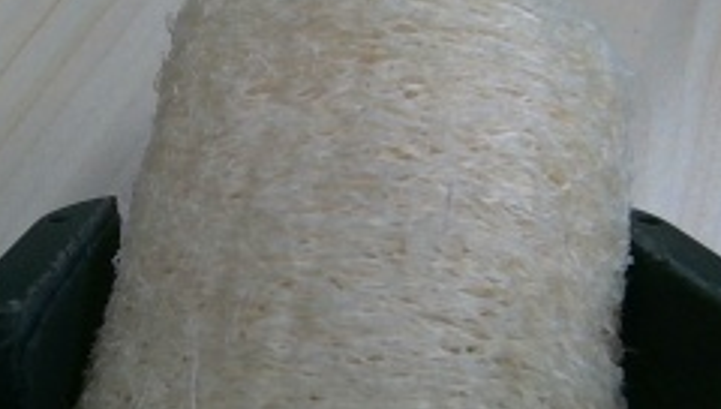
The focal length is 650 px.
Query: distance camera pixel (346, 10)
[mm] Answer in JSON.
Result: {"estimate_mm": 68}
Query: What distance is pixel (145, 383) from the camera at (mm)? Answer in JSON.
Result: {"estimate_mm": 61}
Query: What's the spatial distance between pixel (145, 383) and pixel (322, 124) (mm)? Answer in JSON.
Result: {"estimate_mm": 31}
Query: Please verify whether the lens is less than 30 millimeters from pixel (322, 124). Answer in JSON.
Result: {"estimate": false}
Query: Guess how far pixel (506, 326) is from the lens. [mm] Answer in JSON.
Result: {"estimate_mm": 62}
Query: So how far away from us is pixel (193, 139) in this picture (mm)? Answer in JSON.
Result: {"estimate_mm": 68}
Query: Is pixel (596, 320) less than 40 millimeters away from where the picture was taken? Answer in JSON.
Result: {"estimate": false}
